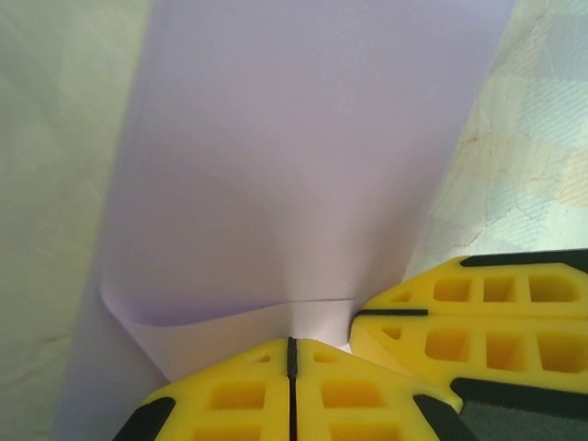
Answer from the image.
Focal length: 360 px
The spot at pixel 472,135 has a depth from the camera of 4.9 inches.
Of the spot at pixel 323,327 and the spot at pixel 569,403, the one sitting further away is the spot at pixel 323,327.
From the camera, the spot at pixel 378,150 is more distant than the spot at pixel 151,167 by 1.4 inches.
The distance from the camera to the spot at pixel 461,156 is 4.9 inches.
From the lens, the spot at pixel 451,163 is about 4.8 inches away.
The distance of the spot at pixel 461,156 from the spot at pixel 151,167 is about 4.3 inches.
